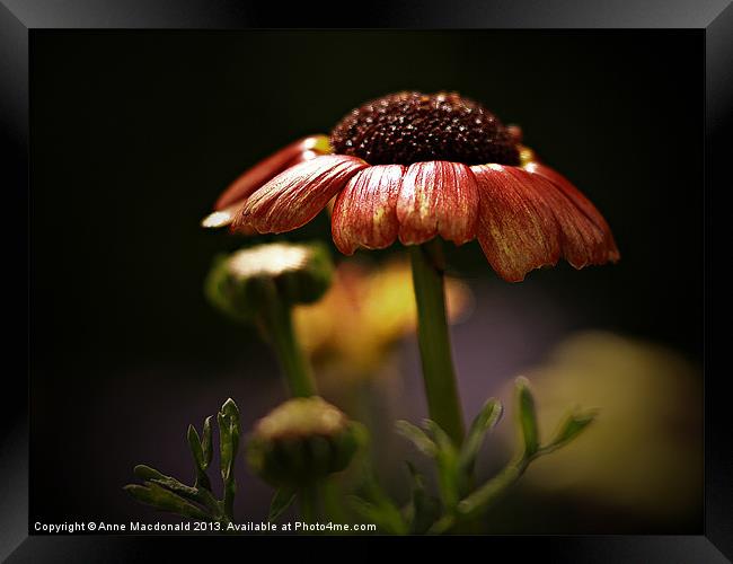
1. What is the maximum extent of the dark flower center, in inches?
1.0 inches
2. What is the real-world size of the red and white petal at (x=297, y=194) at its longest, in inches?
0.7 inches
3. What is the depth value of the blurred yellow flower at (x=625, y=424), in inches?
10.7 inches
